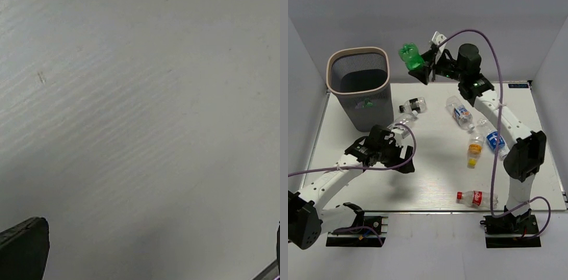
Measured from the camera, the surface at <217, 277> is 0.284 metres away.
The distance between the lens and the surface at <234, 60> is 0.260 metres.
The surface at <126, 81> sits 0.241 metres from the camera.
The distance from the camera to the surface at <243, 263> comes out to 0.289 metres.
